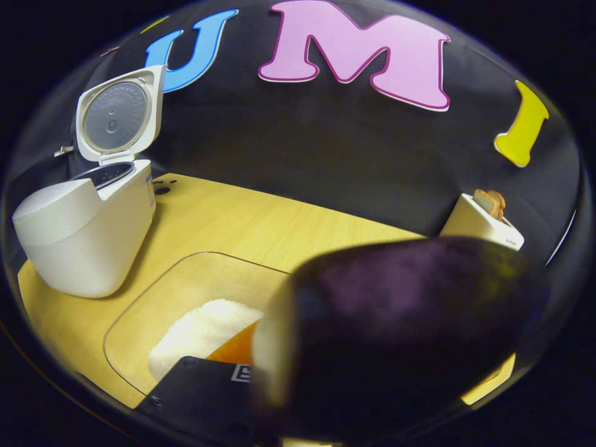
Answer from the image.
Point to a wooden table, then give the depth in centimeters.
(241, 223), 41 centimetres

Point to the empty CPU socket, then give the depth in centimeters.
I can't see the empty CPU socket here.

